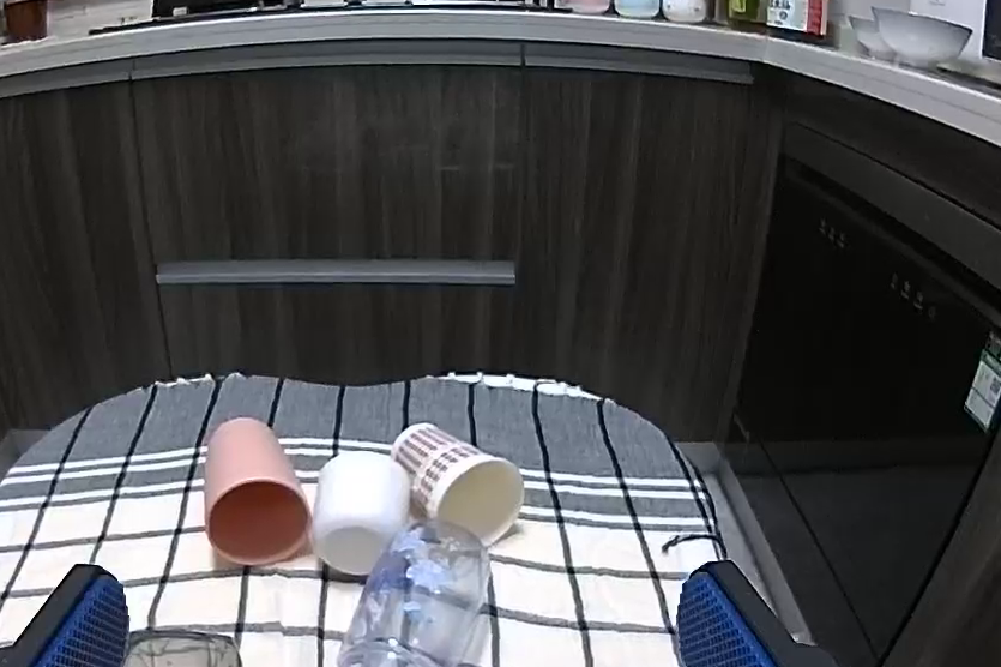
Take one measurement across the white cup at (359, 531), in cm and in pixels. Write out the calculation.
True size ≈ 8.8 cm
Endpoints: (354, 577), (368, 452)
Size in pixels = √((368 − 354)² + (577 − 452)²) = 126 px
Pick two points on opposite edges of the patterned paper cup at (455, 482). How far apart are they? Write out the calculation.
True size ≈ 10.7 cm
Endpoints: (391, 451), (518, 513)
Size in pixels = √((518 − 391)² + (513 − 451)²) = 141 px
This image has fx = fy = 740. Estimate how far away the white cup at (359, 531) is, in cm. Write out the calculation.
Distance from the camera = focal length × true size / size in pixels = 740 × 8.8 / 126 = 51.7 cm
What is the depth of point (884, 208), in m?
0.725
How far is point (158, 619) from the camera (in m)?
0.465
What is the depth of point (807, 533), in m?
0.925
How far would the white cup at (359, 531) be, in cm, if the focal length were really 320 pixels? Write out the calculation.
Distance from the camera = focal length × true size / size in pixels = 320 × 8.8 / 126 = 22.3 cm
